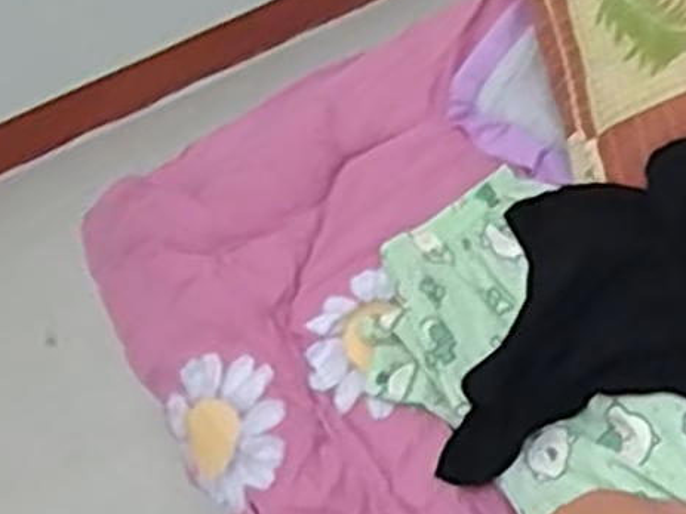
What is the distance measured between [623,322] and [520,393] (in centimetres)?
10.2

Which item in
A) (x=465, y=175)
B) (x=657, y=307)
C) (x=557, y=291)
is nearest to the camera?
(x=657, y=307)

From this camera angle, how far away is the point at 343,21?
184.0 centimetres

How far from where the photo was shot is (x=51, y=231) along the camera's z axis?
5.639 feet

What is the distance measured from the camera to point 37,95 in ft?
5.808

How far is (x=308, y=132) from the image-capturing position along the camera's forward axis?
3.618 feet

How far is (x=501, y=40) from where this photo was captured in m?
1.110

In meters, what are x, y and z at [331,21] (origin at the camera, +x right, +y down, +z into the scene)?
(-0.014, -0.382, 1.841)

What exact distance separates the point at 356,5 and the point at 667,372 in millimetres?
1139

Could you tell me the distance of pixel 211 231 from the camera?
1.073 m

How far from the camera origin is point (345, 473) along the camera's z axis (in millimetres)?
939

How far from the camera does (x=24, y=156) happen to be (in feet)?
5.893

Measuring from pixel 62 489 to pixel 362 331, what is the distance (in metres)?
0.823

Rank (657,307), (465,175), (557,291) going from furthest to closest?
(465,175) > (557,291) > (657,307)

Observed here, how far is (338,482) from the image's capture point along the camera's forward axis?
93.5 cm

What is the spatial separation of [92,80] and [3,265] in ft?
0.987

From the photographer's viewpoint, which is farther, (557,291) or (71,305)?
(71,305)

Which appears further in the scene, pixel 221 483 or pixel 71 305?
pixel 71 305

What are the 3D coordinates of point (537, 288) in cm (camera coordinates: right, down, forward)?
(16.8, 2.7, 95.4)

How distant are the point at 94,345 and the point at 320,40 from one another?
59.0 cm

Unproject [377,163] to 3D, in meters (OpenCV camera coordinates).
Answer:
(0.035, -0.090, 1.086)

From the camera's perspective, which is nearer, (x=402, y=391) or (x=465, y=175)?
(x=402, y=391)

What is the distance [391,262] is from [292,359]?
0.394 feet
